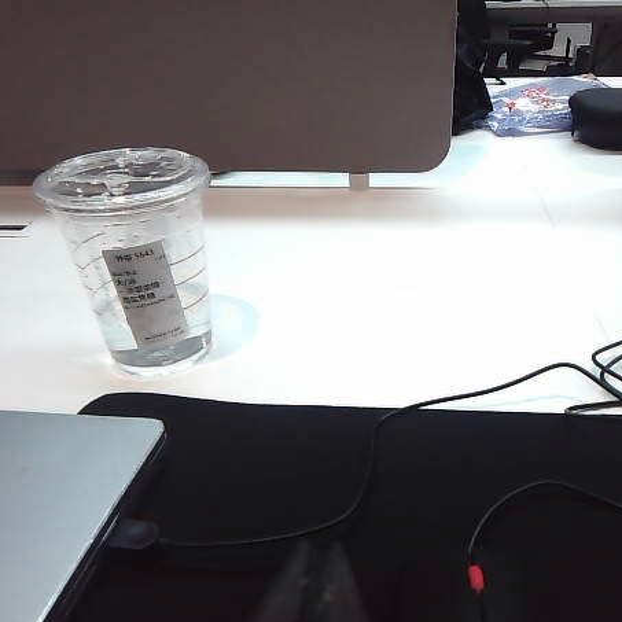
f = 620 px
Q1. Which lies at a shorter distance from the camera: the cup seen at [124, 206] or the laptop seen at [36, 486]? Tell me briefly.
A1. Going with the laptop.

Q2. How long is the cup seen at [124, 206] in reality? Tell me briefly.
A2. About 13.8 cm.

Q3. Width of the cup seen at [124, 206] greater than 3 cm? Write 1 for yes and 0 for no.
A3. 1

